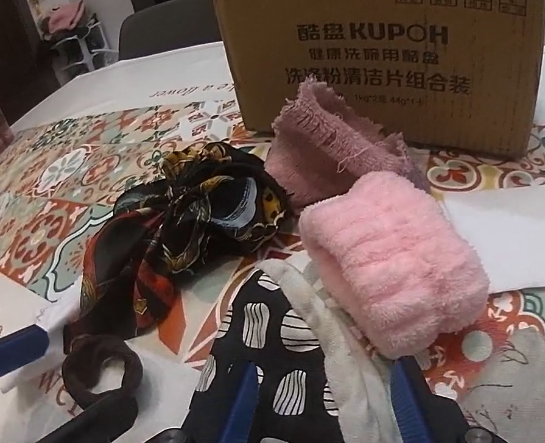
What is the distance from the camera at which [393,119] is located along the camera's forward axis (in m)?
0.254

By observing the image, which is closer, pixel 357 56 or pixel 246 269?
pixel 246 269

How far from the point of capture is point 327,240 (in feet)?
0.499

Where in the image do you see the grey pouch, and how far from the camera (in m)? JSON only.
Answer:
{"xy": [544, 397], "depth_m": 0.096}

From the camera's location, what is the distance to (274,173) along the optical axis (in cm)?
23.7

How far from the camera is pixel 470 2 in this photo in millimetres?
172

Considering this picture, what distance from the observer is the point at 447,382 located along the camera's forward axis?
0.441ft

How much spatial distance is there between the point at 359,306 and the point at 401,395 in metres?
0.046

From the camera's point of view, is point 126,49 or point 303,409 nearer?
point 303,409

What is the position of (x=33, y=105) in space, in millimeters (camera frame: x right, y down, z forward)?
(-1385, -696, 1768)

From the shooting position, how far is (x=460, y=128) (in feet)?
0.762

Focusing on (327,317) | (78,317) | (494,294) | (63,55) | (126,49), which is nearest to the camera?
(327,317)

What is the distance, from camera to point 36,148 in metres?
0.527

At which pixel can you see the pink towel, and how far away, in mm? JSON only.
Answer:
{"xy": [391, 263], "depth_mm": 135}

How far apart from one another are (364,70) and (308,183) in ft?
0.301

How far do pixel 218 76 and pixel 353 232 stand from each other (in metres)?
0.427

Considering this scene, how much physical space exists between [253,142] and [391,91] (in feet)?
0.421

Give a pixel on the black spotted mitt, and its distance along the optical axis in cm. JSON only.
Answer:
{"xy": [282, 373], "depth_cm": 12.3}

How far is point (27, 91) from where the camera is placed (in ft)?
5.615

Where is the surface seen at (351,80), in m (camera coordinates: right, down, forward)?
(0.052, -0.101, 0.248)
